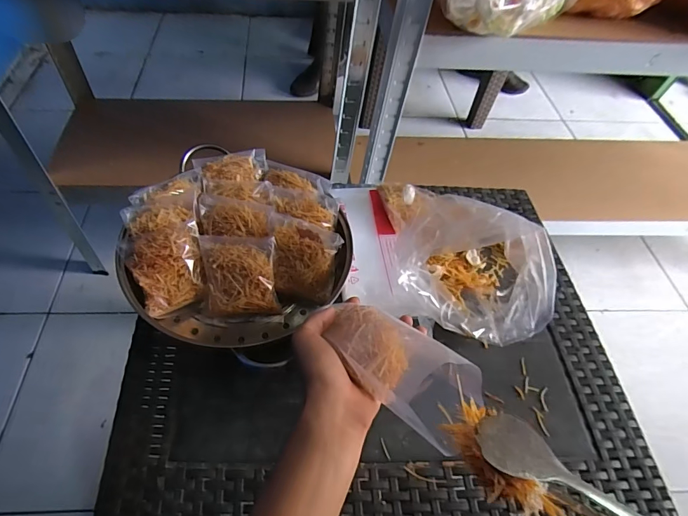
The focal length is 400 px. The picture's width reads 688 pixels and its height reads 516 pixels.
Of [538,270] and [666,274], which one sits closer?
[538,270]

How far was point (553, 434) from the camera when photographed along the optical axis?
1.418 feet

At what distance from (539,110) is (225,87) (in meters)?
1.179

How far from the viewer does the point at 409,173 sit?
1.114 m

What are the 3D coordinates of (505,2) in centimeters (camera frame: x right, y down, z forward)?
(20.3, -32.6, 53.4)

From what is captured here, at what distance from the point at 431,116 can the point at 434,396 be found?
1427mm

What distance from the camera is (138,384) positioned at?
396 mm

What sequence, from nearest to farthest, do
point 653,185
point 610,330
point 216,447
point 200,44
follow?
point 216,447 < point 610,330 < point 653,185 < point 200,44

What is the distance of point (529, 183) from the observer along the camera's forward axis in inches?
48.09

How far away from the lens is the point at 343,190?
583 millimetres

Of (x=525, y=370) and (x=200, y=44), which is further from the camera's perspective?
(x=200, y=44)

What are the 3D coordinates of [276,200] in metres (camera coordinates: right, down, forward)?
(-0.085, -0.071, 0.489)

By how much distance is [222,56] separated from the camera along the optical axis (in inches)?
61.83

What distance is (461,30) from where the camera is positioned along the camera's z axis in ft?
1.884

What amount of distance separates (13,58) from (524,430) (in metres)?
1.897

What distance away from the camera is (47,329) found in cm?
82.8

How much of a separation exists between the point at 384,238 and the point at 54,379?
2.406ft

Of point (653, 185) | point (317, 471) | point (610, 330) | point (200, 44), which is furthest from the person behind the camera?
point (200, 44)

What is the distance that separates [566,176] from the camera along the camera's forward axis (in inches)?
48.42

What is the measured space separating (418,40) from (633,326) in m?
0.945

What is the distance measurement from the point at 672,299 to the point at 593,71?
1079 millimetres

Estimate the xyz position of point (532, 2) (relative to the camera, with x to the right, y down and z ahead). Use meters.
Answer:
(0.231, -0.317, 0.525)

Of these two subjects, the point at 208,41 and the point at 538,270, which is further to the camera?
the point at 208,41
